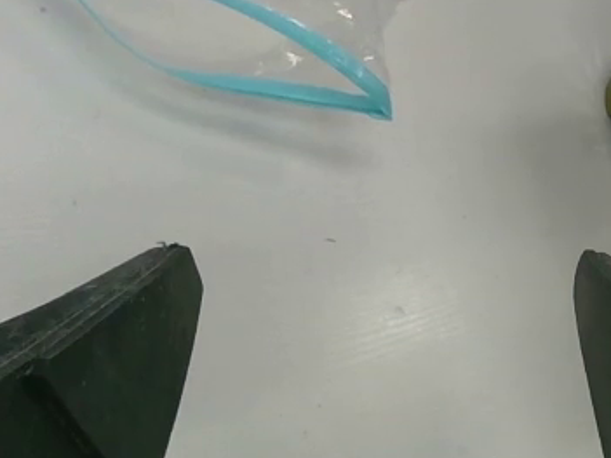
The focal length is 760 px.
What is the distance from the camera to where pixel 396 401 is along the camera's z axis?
44.8 cm

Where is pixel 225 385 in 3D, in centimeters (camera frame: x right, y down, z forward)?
(-4.1, 8.3, 41.6)

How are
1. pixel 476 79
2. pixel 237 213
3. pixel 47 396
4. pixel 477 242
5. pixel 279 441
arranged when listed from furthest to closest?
1. pixel 476 79
2. pixel 477 242
3. pixel 237 213
4. pixel 279 441
5. pixel 47 396

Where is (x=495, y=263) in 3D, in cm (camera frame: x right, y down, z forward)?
(13.2, 2.4, 51.2)

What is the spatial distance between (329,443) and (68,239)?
17.7cm

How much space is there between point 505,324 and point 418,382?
0.08 m

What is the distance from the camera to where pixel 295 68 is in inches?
20.23

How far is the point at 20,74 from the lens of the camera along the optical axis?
44.0cm

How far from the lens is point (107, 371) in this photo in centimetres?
11.5

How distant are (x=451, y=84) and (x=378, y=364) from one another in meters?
0.23

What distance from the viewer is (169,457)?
1.289ft

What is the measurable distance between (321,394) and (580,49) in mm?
396

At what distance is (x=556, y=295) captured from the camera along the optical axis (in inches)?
20.52

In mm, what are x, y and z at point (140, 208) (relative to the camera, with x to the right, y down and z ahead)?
(-90, -12, 436)

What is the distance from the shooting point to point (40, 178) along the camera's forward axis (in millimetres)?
422

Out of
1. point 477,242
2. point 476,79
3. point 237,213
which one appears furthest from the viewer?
point 476,79

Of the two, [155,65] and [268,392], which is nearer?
[268,392]

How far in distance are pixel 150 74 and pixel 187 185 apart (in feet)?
0.25

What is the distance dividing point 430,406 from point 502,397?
54 mm

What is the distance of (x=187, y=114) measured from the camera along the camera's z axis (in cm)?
47.0

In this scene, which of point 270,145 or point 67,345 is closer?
point 67,345

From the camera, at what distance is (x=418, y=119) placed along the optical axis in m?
0.54

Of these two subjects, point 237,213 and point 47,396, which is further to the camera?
point 237,213
